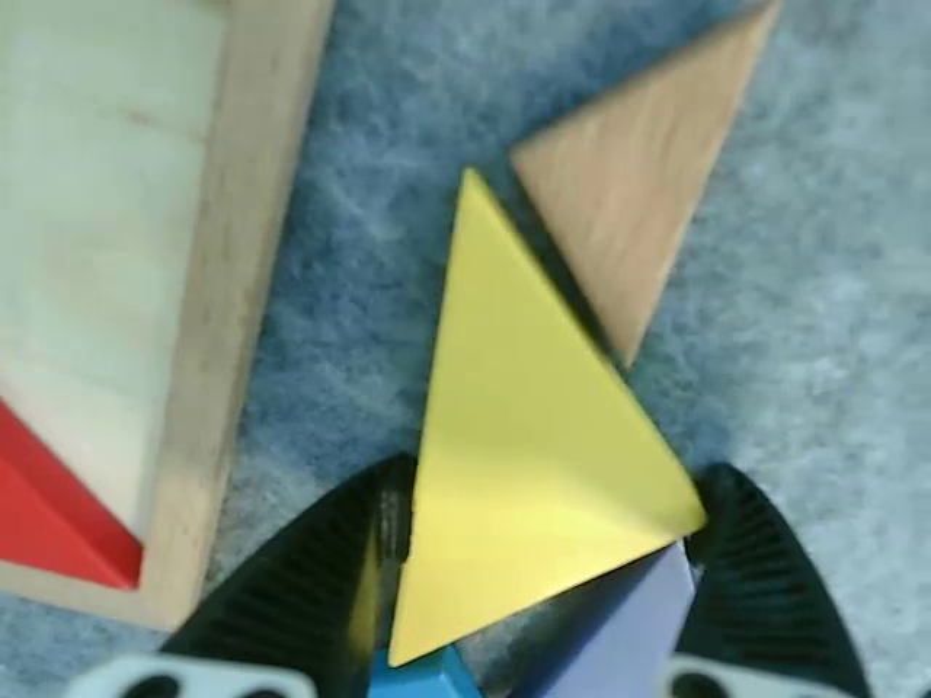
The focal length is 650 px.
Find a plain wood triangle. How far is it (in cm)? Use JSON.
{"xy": [640, 175], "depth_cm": 8.0}
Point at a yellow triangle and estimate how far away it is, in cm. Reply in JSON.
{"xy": [531, 438], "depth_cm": 9.8}
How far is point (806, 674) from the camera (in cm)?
7.4
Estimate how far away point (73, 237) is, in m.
0.092
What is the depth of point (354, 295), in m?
0.098
